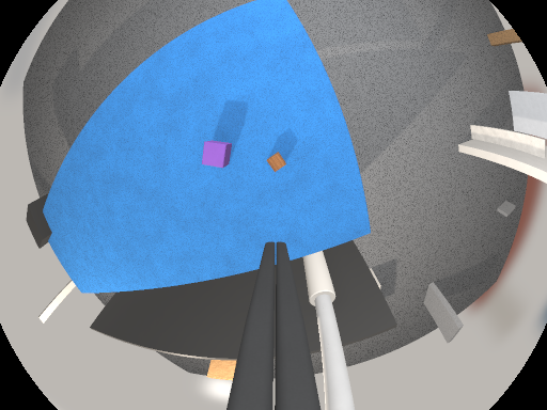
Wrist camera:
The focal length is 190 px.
depth to the spot at pixel 232,349	50.7 cm
lens-to-spot at pixel 222,199 distance	44.3 cm
nearer item, the spot at pixel 474,147 vs the spot at pixel 110,104	the spot at pixel 110,104
direct distance the block at 276,161–the spot at pixel 110,104	53.9 cm
the block at 276,161 depth value	37.6 cm
camera-nearest of the spot at pixel 329,158 and the spot at pixel 449,90	the spot at pixel 329,158
